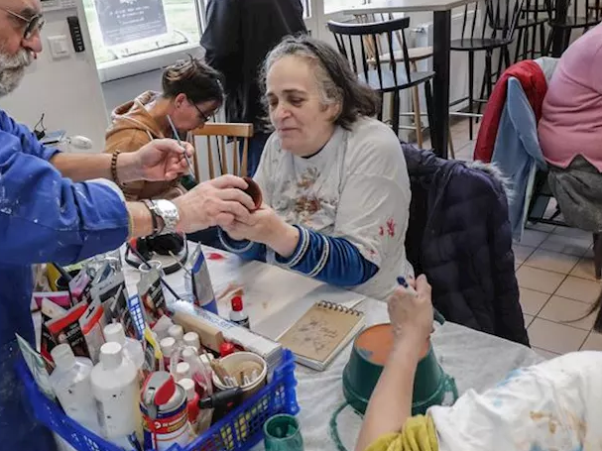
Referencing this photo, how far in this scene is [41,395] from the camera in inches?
40.8

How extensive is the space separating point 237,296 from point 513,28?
15.7 ft

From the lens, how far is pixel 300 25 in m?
3.25

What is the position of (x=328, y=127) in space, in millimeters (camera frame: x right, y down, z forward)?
(75, -270, 1619)

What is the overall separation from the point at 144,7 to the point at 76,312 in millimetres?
2951

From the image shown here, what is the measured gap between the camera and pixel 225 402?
0.92 meters

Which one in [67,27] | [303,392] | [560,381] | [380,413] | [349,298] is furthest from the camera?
[67,27]

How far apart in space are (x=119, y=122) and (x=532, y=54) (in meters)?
4.98

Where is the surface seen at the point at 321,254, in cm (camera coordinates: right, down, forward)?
(5, 7, 140)

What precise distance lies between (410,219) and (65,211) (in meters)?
1.03

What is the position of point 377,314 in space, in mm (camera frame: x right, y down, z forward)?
(169, 201, 1300)

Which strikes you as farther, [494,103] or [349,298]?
[494,103]

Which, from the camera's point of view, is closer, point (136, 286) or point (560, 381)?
point (560, 381)

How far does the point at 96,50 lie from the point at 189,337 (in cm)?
268

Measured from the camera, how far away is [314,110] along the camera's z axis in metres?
1.58

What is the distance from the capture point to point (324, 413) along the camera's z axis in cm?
102

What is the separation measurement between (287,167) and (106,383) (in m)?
0.99

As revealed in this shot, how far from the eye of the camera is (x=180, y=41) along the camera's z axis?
3714 millimetres

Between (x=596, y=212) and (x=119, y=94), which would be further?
(x=119, y=94)

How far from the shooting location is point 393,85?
12.0ft

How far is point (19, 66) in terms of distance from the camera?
1.11 m

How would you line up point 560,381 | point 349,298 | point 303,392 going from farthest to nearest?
1. point 349,298
2. point 303,392
3. point 560,381

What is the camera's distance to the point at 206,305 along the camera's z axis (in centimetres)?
135
